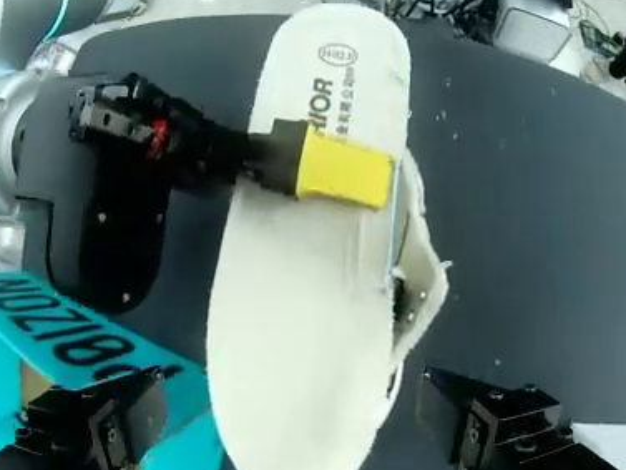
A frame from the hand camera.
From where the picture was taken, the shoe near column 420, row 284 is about 23.0 cm away.
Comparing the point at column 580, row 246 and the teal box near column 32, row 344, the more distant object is the point at column 580, row 246.
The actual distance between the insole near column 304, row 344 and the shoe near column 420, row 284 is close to 11.7 cm.
